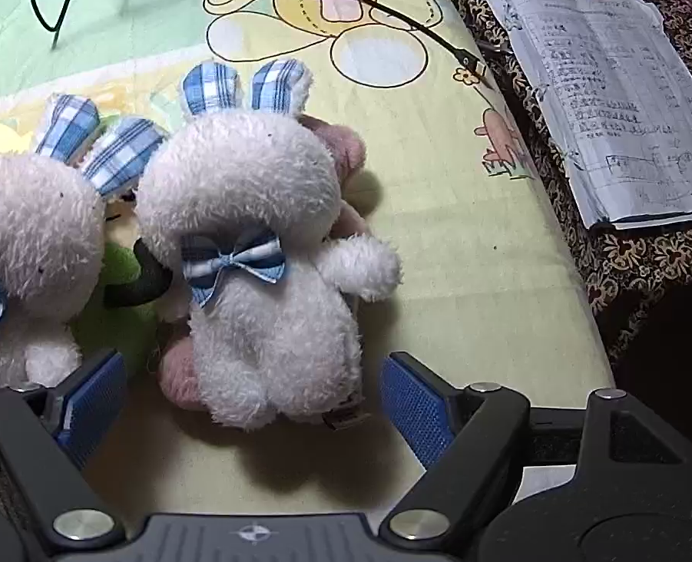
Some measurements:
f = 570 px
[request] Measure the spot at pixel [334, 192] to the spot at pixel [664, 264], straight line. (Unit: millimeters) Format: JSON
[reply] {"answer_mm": 359}
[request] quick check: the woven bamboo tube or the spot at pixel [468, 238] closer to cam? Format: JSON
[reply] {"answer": null}
